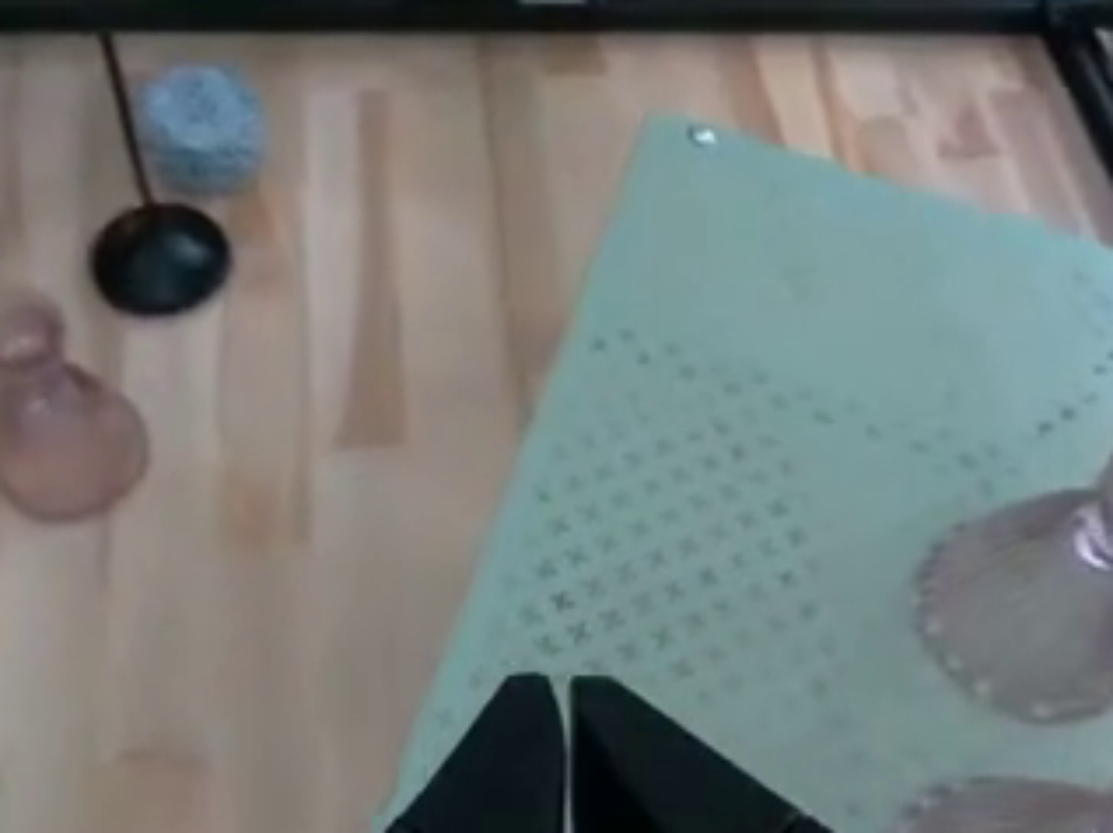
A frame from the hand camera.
Operator: In terms of width, is the round lavender holder @ x=197, y=113 smaller than 5.7 in?
Robot: Yes
Operator: To be horizontally centred in the wrist-camera photo, does the round lavender holder @ x=197, y=113 need to move right or left?
Robot: Right
